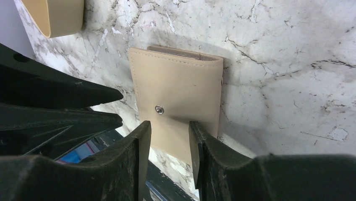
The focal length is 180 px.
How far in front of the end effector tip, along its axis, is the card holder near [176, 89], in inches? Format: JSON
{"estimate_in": 0.6}
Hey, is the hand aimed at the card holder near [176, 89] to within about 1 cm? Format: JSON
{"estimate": false}
